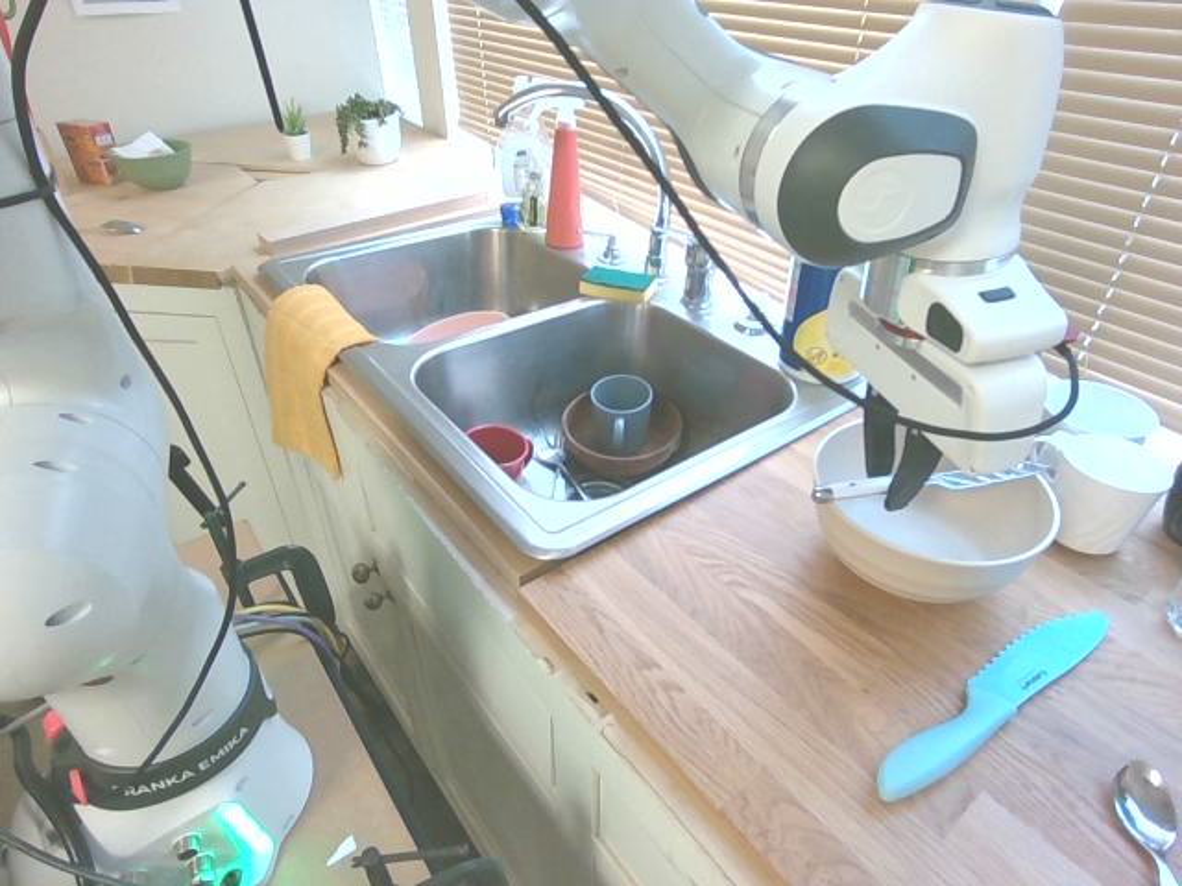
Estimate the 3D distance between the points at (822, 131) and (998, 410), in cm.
19.2
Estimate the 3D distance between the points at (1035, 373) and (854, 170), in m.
0.169
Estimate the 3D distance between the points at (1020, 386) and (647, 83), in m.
0.280
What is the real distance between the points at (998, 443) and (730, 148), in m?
0.236
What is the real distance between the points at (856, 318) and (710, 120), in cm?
19.5
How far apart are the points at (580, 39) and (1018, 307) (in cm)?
28.9
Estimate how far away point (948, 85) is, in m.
0.368
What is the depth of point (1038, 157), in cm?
39.9
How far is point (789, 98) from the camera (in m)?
0.390
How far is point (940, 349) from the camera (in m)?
0.445
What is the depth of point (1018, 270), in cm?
43.6
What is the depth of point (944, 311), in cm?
42.6
